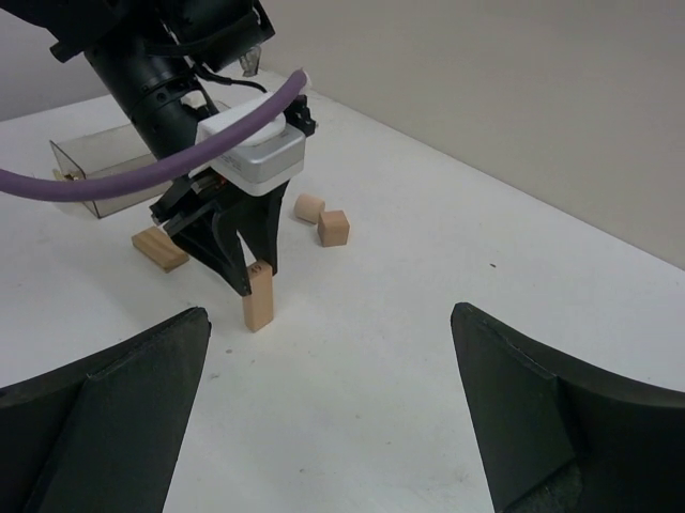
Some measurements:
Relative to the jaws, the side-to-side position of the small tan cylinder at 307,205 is thirty-eight millimetres left.
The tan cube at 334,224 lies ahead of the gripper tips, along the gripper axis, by two hundred sixty-two millimetres.
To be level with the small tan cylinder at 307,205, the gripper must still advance three hundred millimetres.
